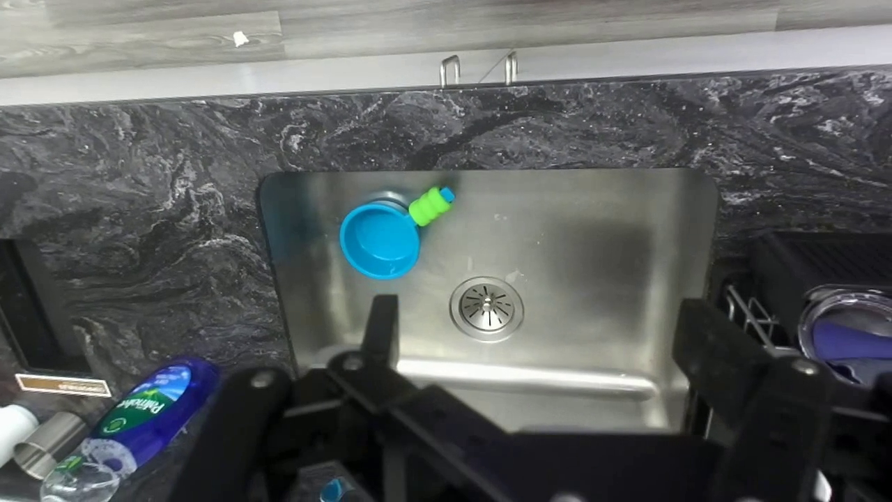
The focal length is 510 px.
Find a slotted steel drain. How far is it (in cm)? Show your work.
Position in the image: (484, 305)
Edges: (461, 283), (510, 333)
Apparent size = √((510 − 461)² + (333 − 283)²) = 70 px
True size ≈ 11.3 cm
Depth = focal length × true size / apparent size = 510 × 11.3 / 70 = 82.3 cm
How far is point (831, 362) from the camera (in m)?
0.391
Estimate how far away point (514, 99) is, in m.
0.516
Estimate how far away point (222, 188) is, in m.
0.628
